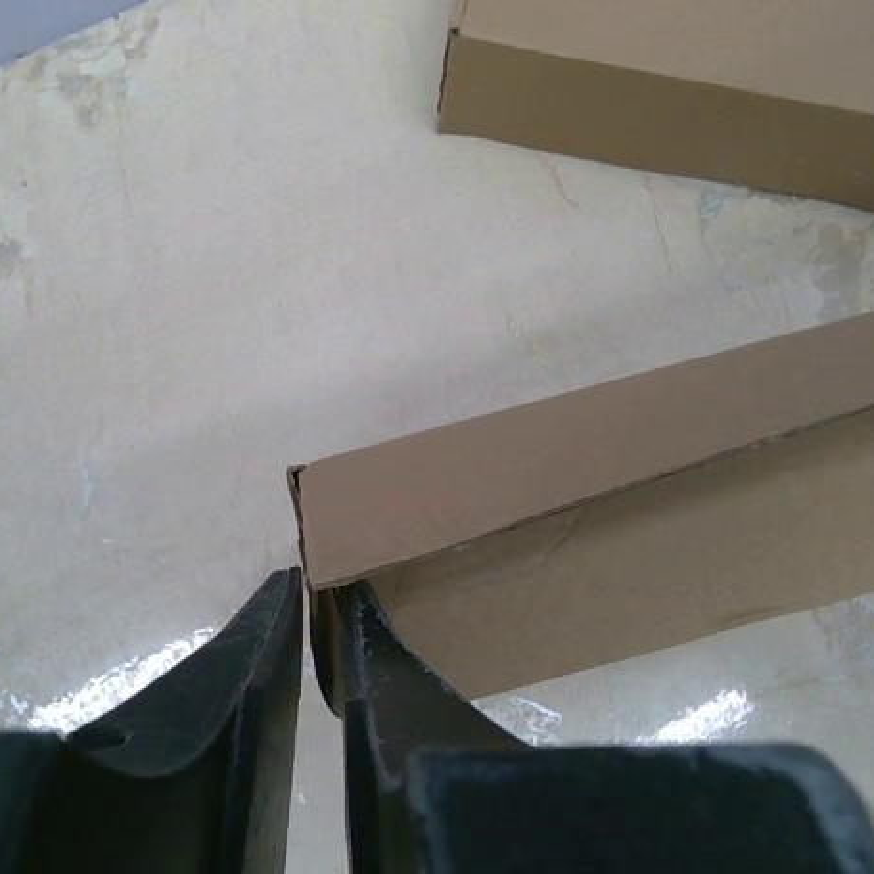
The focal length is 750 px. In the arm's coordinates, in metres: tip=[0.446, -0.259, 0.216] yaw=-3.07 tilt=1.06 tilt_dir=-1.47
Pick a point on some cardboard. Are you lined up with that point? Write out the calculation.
Cardboard: pixel (828, 100)
Where the gripper would land if it went straight down: (319, 589)
Offset right in the picture ≈ 0.209 m
Offset up in the picture ≈ 0.218 m
Picture right, in the arm's axes = (cos(yaw), sin(yaw)) = (cos(-3.07), sin(-3.07)) = (-0.997, -0.072)
Picture up, in the arm's axes = (-sin(yaw), cos(yaw)) = (0.072, -0.997)
Move = offset right × picture right + offset up × picture up = 0.209 × (-0.997, -0.072) + 0.218 × (0.072, -0.997) = (-0.193, -0.232) m
Goal = tip + move = (0.446, -0.259) + (-0.193, -0.232) = (0.253, -0.491) m
Length of the move = √((-0.193)² + (-0.232)²) = 0.302 m
Lined up (within 0.02 m)? 0.302 ≥ 0.02, so no
